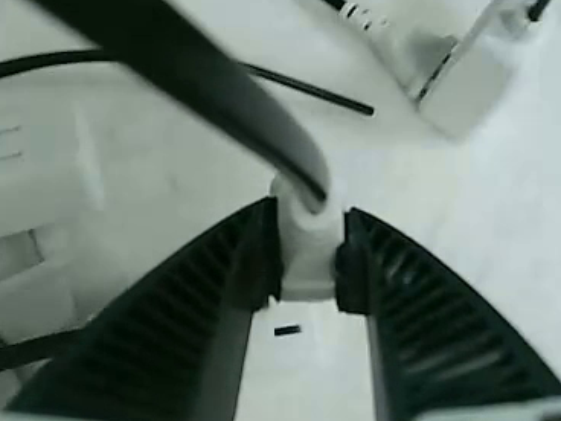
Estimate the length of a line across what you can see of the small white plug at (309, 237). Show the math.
Physical span ≈ 1.2 cm
Edges: (280, 240), (342, 235)
Apparent span = √((342 − 280)² + (240 − 235)²) = 62 px
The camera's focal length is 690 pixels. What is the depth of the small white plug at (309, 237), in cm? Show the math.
Depth = focal length × physical span ÷ apparent span = 690 × 1.2 ÷ 62 = 13.4 cm
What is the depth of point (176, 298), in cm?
10.2
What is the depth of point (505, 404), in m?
0.08
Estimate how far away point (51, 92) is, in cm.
21.6
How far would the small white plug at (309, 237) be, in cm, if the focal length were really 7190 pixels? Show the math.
Depth = focal length × physical span ÷ apparent span = 7190 × 1.2 ÷ 62 = 139.2 cm
